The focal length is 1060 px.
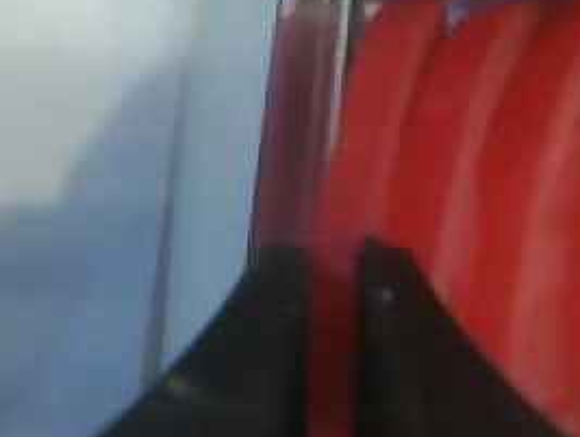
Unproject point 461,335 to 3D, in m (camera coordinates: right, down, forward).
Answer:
(0.015, 0.011, 0.097)

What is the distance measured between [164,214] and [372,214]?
0.069 metres

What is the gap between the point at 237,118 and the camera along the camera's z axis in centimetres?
18.3

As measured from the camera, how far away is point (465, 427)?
0.080 m

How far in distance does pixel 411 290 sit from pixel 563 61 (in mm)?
55

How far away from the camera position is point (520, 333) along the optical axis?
0.483ft

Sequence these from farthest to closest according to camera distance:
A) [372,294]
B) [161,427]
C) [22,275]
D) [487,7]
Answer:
[22,275]
[487,7]
[372,294]
[161,427]

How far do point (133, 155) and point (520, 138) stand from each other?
0.228ft

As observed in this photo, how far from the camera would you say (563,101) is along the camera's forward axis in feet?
0.470

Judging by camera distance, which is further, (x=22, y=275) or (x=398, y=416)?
(x=22, y=275)

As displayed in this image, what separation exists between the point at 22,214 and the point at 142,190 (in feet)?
0.065

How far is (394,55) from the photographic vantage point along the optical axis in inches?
5.14

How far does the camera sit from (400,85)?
0.423 ft

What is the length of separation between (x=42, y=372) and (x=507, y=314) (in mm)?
86

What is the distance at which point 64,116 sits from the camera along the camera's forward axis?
17.6cm

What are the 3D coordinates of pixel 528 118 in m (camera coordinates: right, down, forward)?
(0.032, -0.013, 0.142)

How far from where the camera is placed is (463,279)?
14.0 cm

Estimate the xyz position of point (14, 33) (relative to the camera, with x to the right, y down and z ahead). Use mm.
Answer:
(-44, -30, 170)

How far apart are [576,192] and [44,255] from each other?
89mm

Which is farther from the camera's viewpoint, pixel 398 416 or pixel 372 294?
pixel 372 294

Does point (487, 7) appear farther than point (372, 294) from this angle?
Yes

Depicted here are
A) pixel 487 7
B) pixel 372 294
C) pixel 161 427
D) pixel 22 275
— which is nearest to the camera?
pixel 161 427

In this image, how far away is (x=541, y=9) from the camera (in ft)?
0.480
